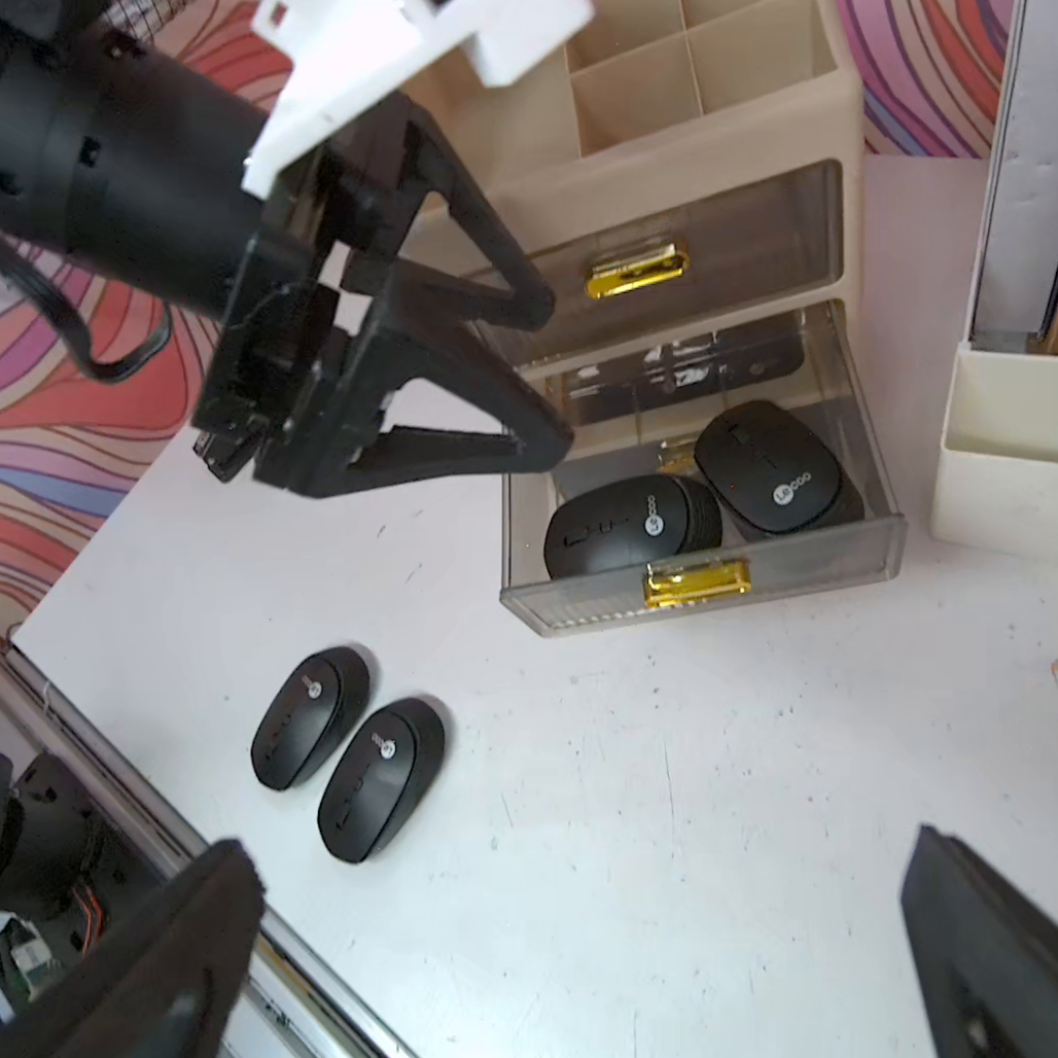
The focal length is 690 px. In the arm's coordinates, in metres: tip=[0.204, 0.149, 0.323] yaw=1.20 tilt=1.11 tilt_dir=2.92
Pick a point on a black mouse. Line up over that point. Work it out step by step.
Black mouse: pixel (393, 755)
Going straight down, the gripper lands at: (778, 981)
Gap right in the picture ≈ -0.223 m
Gap up in the picture ≈ 0.112 m
Picture right, in the arm's axes = (cos(yaw), sin(yaw)) = (cos(1.20), sin(1.20)) = (0.362, 0.932)
Picture up, in the arm's axes = (-sin(yaw), cos(yaw)) = (-0.932, 0.362)
Move = gap right × picture right + gap up × picture up = -0.223 × (0.362, 0.932) + 0.112 × (-0.932, 0.362) = (-0.185, -0.167) m
New position = tip + move = (0.204, 0.149) + (-0.185, -0.167) = (0.019, -0.018) m
Distance to move = √((-0.185)² + (-0.167)²) = 0.249 m
Lined up before the move (within 0.02 m)? 0.249 ≥ 0.02, so no
